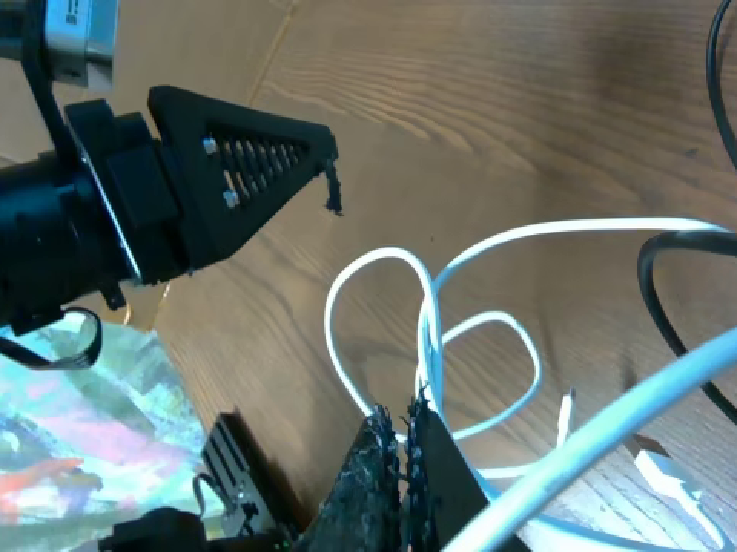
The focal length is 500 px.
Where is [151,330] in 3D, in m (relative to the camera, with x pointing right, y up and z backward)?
(-0.389, -0.098, -0.908)

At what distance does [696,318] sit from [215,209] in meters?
0.27

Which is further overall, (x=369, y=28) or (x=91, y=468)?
(x=91, y=468)

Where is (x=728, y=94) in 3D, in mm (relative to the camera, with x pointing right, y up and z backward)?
(222, 112, -296)

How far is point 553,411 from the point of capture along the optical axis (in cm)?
32.7

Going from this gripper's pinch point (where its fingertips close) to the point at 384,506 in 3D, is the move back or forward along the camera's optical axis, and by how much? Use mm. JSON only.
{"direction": "back", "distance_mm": 34}

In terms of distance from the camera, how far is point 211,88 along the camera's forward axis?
0.79 meters

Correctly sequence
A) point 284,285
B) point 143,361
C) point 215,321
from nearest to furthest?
point 284,285
point 215,321
point 143,361

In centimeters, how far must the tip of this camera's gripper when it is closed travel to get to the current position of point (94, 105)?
15.0

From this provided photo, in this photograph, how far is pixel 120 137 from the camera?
169mm

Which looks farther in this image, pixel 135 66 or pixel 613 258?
pixel 135 66

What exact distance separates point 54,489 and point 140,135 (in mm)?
1001

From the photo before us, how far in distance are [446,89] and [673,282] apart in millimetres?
289

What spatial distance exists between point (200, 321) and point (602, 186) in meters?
0.60

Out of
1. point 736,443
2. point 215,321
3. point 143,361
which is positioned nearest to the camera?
point 736,443

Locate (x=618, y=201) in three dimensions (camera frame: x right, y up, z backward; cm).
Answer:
(16.9, 5.0, -33.0)

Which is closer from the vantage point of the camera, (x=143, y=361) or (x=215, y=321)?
(x=215, y=321)

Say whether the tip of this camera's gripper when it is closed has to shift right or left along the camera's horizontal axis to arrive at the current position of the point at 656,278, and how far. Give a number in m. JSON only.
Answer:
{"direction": "right", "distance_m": 0.175}

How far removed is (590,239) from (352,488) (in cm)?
31.7

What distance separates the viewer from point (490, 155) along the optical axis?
1.384 feet

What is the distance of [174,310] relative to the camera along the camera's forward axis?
0.83 meters

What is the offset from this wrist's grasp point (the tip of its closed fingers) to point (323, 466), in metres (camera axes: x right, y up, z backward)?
(-0.046, -0.148, -0.382)

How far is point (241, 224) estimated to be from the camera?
0.19m

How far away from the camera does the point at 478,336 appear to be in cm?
38.5

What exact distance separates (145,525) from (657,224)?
16.80 inches

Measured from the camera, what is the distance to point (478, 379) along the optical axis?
375 millimetres

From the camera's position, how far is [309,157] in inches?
8.63
